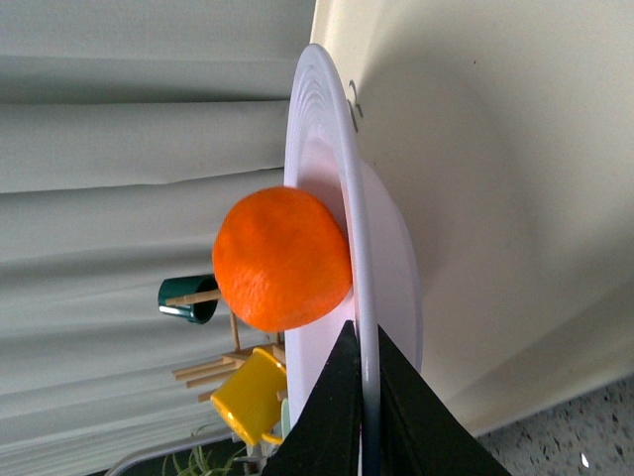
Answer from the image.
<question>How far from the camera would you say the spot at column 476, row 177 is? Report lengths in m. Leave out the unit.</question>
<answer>0.146</answer>
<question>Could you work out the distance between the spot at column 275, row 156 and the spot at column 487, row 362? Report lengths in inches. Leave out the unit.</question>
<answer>12.6</answer>
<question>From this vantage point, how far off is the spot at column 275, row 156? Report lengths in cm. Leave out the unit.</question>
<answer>42.1</answer>
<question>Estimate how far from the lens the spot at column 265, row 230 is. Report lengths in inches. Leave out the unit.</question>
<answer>6.3</answer>
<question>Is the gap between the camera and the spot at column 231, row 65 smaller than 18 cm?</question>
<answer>no</answer>
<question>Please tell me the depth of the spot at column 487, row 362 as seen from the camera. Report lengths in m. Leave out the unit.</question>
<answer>0.155</answer>
